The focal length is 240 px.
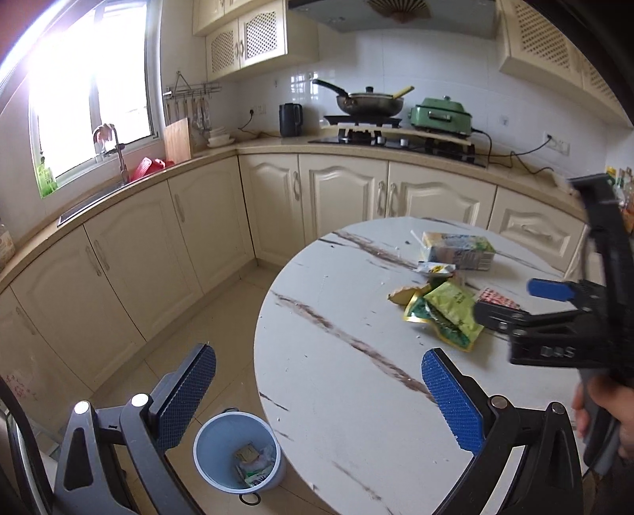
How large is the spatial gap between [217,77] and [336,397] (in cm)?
195.9

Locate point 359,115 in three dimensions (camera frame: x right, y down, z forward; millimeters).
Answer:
(179, -721, 933)

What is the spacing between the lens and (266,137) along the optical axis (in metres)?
1.590

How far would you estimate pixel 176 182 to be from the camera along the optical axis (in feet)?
3.091

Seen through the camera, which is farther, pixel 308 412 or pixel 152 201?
pixel 152 201

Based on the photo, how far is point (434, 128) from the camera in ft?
2.516

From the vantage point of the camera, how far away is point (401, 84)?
3.391 feet

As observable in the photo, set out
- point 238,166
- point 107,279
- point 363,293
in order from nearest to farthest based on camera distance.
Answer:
point 363,293, point 107,279, point 238,166

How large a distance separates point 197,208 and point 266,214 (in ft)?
1.225

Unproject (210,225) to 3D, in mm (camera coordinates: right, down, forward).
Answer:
(-548, -284, 1191)

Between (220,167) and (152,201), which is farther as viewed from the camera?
(220,167)

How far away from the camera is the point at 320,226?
1174mm

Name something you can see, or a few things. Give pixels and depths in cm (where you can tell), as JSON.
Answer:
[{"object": "sink", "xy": [91, 198]}, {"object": "pan", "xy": [369, 101], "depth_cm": 86.1}, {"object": "kettle", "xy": [291, 119], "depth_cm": 134.9}, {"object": "blue waste bin", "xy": [238, 452], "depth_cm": 65.3}, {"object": "green bag", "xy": [448, 313], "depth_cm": 23.4}, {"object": "green cooker", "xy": [440, 115], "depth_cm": 69.7}]

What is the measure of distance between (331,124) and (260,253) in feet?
2.797

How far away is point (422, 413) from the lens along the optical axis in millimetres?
175

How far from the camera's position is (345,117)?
0.944 meters

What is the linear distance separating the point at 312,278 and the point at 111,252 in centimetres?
92.3

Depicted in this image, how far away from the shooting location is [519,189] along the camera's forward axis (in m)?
0.609
